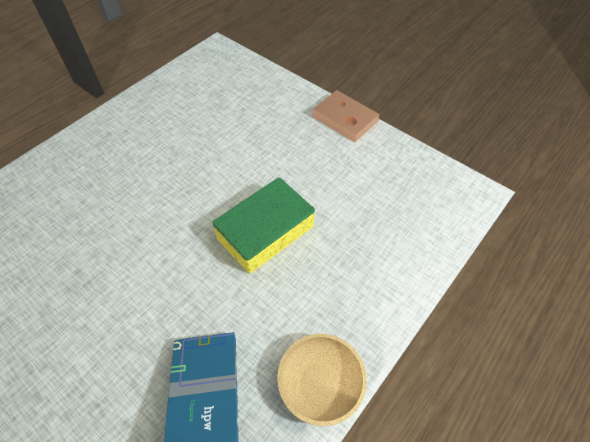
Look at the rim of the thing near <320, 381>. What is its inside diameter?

Approximately 8 centimetres.

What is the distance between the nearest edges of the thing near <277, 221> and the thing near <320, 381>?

Approximately 10 centimetres.

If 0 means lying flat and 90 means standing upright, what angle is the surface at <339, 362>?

Approximately 28°.

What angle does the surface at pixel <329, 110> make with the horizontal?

Approximately 0°.

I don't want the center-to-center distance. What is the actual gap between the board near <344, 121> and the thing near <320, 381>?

Approximately 30 centimetres.

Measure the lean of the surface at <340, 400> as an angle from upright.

Approximately 65°.

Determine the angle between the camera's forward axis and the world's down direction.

Approximately 34°.

